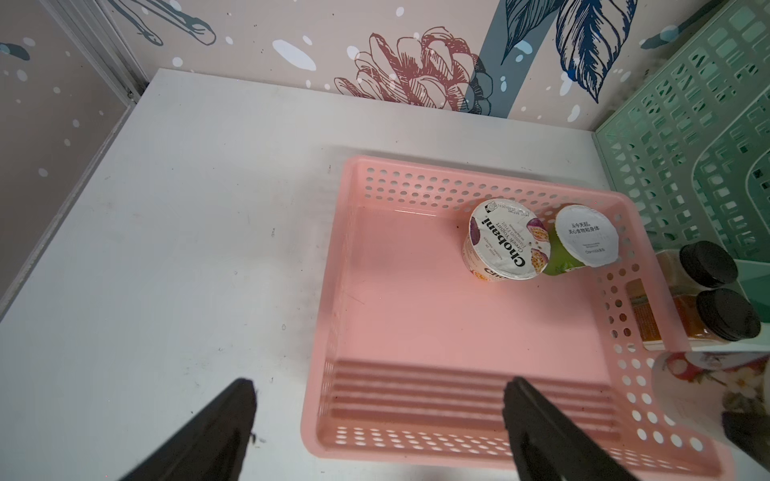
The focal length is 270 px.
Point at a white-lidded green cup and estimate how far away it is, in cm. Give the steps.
Position in the image: (585, 237)
Edge pixels: (549, 237), (618, 247)
Span in pixels = sqrt((618 - 549)^2 + (247 - 237)^2) = 70 px
Physical span ≈ 7.3 cm
Distance from the camera = focal length * physical span / span in pixels = 270 * 7.3 / 70 = 28.2 cm
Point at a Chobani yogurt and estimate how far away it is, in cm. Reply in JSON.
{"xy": [506, 243], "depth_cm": 30.2}
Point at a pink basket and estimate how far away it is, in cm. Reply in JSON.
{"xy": [416, 437], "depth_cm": 23.2}
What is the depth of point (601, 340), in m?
0.319
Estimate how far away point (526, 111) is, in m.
0.479
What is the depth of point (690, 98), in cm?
33.8
